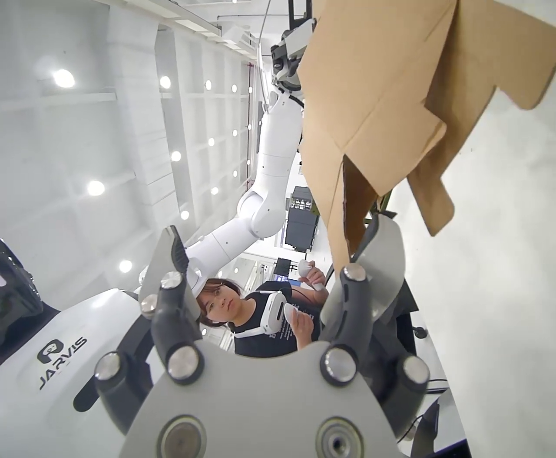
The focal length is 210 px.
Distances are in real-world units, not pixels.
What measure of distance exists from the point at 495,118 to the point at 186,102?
16.343 feet

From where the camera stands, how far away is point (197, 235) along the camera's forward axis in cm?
513.2

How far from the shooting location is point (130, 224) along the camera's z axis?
150.46 inches

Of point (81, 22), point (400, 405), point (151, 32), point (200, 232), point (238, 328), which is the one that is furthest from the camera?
point (200, 232)

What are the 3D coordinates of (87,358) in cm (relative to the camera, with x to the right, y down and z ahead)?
(-24.9, 18.8, 24.3)

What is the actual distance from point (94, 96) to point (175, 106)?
4.520 feet

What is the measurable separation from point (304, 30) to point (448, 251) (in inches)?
13.37

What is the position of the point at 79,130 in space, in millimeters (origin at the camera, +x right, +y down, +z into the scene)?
(-2957, -1281, 2874)

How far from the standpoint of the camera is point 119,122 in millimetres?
3341

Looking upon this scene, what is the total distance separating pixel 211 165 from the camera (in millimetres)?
5167

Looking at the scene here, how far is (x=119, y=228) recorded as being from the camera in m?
3.666

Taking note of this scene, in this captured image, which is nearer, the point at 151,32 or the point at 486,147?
the point at 486,147

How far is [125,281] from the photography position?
389.0cm

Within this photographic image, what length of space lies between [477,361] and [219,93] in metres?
5.851

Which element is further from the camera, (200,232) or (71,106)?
(200,232)

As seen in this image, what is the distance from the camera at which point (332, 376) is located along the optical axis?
0.053 m

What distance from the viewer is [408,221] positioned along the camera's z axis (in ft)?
1.342

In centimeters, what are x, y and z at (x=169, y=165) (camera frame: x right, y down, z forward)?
(-220.5, -104.5, 420.1)

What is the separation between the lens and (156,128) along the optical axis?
3.817m

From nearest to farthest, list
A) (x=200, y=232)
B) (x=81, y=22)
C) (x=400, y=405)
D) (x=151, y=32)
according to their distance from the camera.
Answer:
(x=400, y=405) < (x=81, y=22) < (x=151, y=32) < (x=200, y=232)

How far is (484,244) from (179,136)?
4.894 meters

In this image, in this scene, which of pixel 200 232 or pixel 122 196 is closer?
pixel 122 196

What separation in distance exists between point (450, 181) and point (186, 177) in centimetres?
489.8
